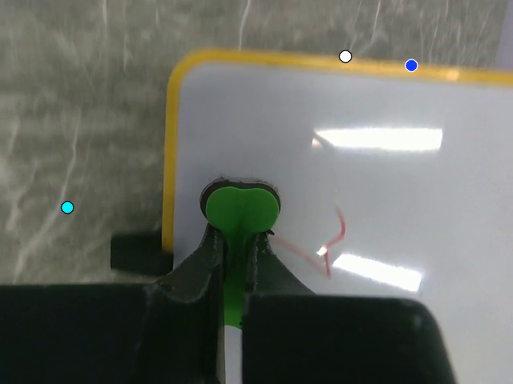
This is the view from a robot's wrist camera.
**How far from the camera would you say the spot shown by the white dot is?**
approximately 241 mm

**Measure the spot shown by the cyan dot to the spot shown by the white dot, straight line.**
approximately 216 mm

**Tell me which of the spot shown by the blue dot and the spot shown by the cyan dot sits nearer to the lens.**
the spot shown by the cyan dot

